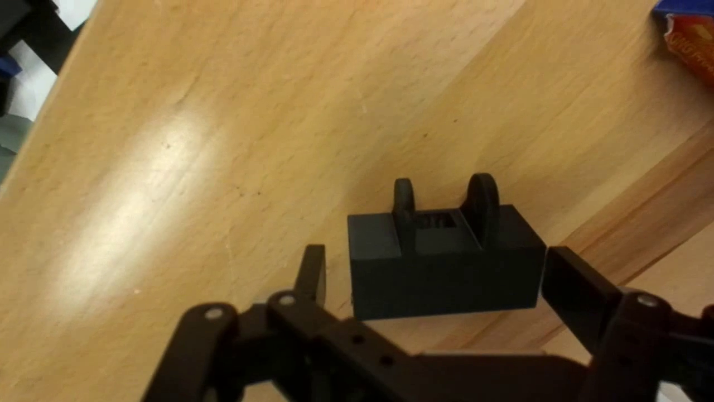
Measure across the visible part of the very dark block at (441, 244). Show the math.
True span ≈ 7.4 cm
Opposite edges: (350, 251), (539, 238)
Span in pixels = √((539 − 350)² + (251 − 238)²) = 189 px
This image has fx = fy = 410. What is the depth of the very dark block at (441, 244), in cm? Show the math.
Depth = focal length × true span / span in pixels = 410 × 7.4 / 189 = 16.1 cm
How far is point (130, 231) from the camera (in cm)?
17.9
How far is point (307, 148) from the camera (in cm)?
16.4
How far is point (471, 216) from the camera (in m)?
0.17
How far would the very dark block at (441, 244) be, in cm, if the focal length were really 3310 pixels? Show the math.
Depth = focal length × true span / span in pixels = 3310 × 7.4 / 189 = 129.6 cm
